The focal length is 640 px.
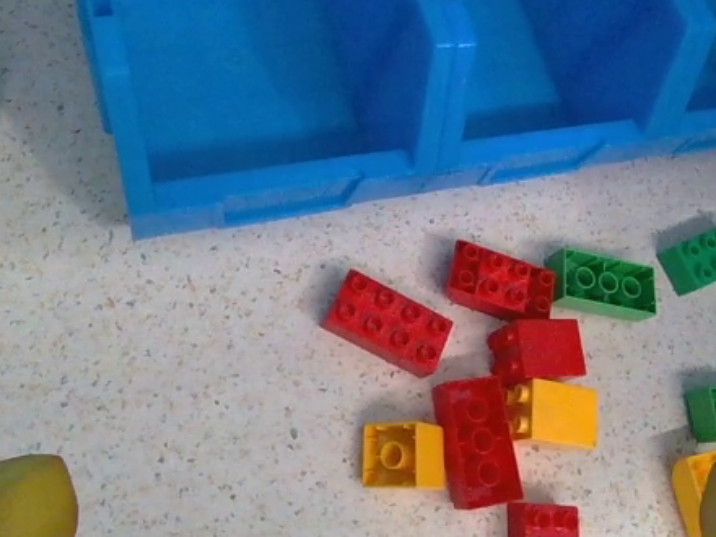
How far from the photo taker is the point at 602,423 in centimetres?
36.8

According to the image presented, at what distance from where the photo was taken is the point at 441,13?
288mm

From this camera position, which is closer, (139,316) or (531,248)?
(139,316)

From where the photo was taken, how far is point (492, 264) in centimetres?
35.8

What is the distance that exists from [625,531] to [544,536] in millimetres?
64

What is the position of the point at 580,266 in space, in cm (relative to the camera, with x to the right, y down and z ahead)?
(13.7, -0.1, 38.6)

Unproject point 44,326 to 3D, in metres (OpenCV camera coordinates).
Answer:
(-0.152, 0.028, 0.310)

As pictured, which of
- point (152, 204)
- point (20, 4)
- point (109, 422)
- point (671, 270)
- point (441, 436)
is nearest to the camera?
point (152, 204)

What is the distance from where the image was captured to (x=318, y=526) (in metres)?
0.312

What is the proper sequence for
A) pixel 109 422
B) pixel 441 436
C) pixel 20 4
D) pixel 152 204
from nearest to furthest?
pixel 152 204 < pixel 109 422 < pixel 441 436 < pixel 20 4

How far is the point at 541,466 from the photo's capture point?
1.150 feet

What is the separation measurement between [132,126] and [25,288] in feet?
0.372

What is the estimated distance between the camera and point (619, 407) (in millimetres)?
374

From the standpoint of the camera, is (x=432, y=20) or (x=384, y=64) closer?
(x=432, y=20)

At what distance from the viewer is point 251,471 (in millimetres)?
313

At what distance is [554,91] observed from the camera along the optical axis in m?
0.435

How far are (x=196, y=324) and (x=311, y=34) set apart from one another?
0.196 metres

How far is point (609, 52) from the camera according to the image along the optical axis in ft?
1.249

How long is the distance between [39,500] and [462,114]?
26.7cm

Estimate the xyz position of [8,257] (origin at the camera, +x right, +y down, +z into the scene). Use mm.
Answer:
(-173, -5, 316)

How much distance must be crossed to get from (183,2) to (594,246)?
0.300m

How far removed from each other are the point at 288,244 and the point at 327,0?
15.7 centimetres
